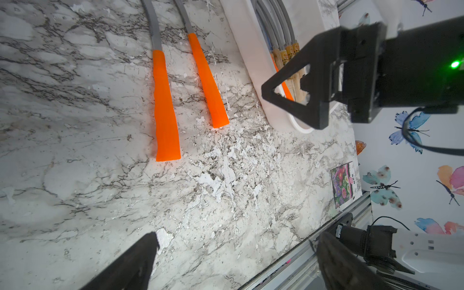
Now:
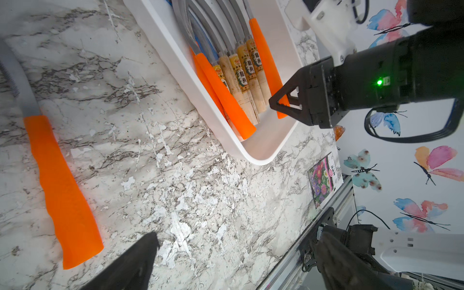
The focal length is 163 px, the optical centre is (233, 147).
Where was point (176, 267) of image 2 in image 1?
[221, 203]
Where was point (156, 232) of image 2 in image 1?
[212, 167]
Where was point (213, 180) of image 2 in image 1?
[256, 143]
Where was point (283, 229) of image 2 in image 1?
[306, 213]
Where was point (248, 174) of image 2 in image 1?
[282, 150]
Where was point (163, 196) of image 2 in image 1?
[221, 140]
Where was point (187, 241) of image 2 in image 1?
[231, 185]
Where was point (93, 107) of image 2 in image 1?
[188, 58]
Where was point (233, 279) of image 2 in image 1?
[261, 238]
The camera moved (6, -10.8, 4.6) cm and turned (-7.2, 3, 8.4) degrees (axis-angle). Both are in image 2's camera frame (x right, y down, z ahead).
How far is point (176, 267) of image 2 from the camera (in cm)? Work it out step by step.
In image 1: (221, 203)
Lens distortion: small, but non-square pixels can throw off triangulation
Depth by eye: about 23.7 cm
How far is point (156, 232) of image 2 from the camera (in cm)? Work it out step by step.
In image 1: (212, 167)
Lens distortion: small, but non-square pixels can throw off triangulation
Depth by eye: about 22.5 cm
